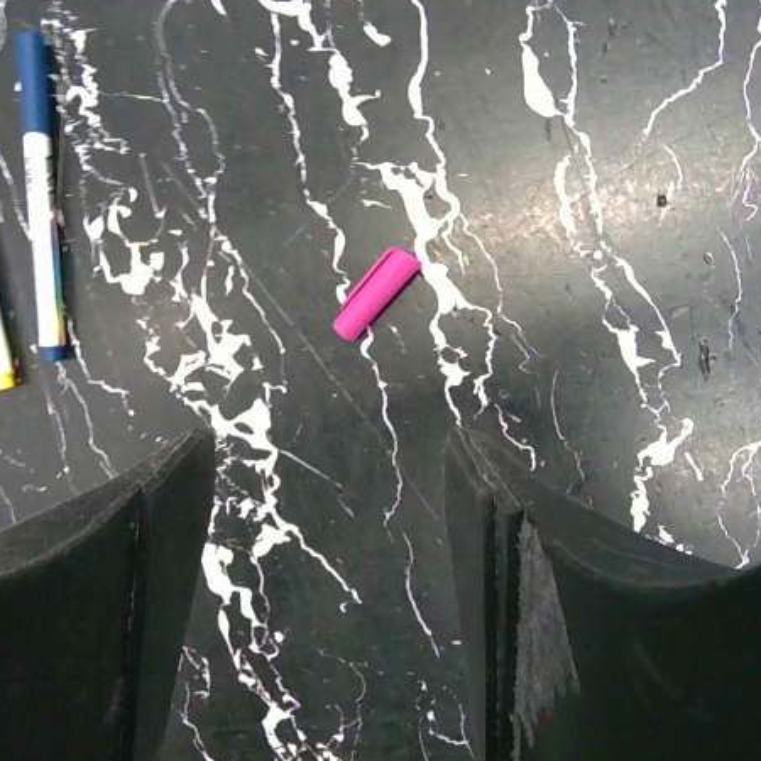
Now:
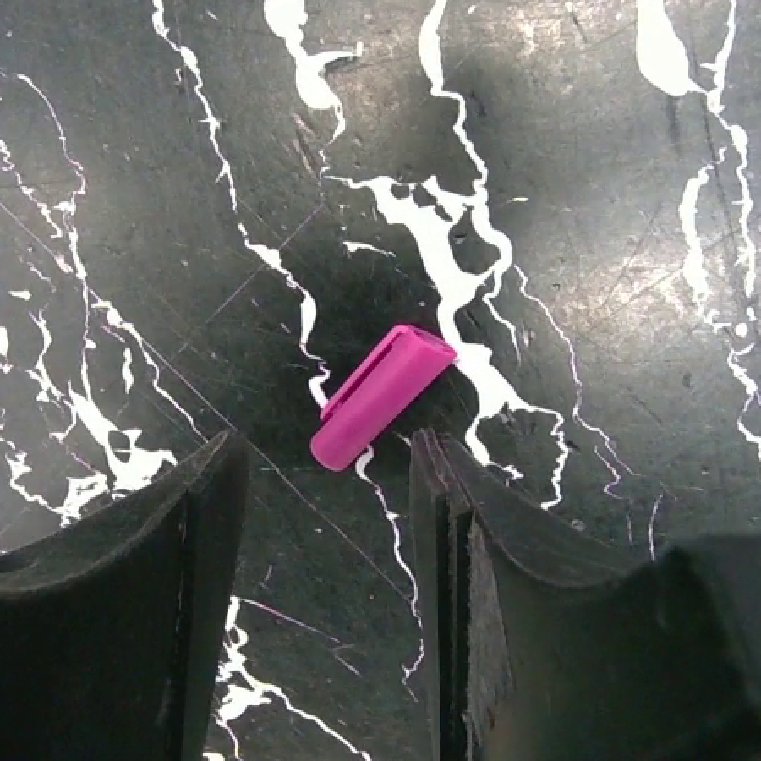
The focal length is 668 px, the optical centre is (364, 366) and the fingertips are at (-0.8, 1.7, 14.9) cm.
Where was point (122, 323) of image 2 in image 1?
[231, 250]
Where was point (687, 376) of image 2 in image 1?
[567, 285]
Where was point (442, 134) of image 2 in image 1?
[419, 138]
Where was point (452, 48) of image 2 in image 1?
[426, 93]
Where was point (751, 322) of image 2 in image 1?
[603, 250]
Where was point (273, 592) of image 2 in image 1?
[300, 445]
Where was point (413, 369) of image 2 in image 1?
[398, 272]
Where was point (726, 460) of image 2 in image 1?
[598, 346]
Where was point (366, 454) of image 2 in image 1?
[368, 337]
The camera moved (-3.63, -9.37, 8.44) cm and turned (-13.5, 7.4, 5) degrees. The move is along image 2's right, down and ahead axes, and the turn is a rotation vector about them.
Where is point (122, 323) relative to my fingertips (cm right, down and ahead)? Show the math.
In image 1: (231, 250)
Lens distortion: small
Without the rotation = (231, 250) rotated by (13.5, -7.4, -5) degrees = (107, 88)
Disparity in y = 88 - 323 = -235 px
Pixels from centre = 88 - 366 = -278 px
Depth = (focal length × move down - pixels from centre × move ahead) / disparity = (668 × (-9.37) - (-278) × 8.44) / (-235) = (-6259.16 - (-2346.32)) / (-235) = -3912.84 / (-235) = 16.7 cm
Right of the camera = (x - centre x) × depth / focal length = (122 - 364) × 16.7 / 668 = -6.0 cm
Down from the camera = (y - centre y) × depth / focal length = (323 - 366) × 16.7 / 668 = -1.1 cm
From the fingertips = (right, down, depth) - fingertips = (-6.0, -1.1, 16.7) - (-0.8, 1.7, 14.9) = (-5.2, -2.8, 1.8) cm
Would the fingertips close on that exact spot? no
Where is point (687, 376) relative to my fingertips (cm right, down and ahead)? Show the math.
In image 1: (567, 285)
Lens distortion: small
Without the rotation = (567, 285) rotated by (13.5, -7.4, -5) degrees = (470, 108)
Disparity in y = 108 - 376 = -268 px
Pixels from centre = 108 - 366 = -258 px
Depth = (focal length × move down - pixels from centre × move ahead) / disparity = (668 × (-9.37) - (-258) × 8.44) / (-268) = (-6259.16 - (-2177.52)) / (-268) = -4081.64 / (-268) = 15.2 cm
Right of the camera = (x - centre x) × depth / focal length = (687 - 364) × 15.2 / 668 = 7.3 cm
Down from the camera = (y - centre y) × depth / focal length = (376 - 366) × 15.2 / 668 = 0.2 cm
From the fingertips = (right, down, depth) - fingertips = (7.3, 0.2, 15.2) - (-0.8, 1.7, 14.9) = (8.1, -1.5, 0.3) cm
Would the fingertips close on that exact spot? no
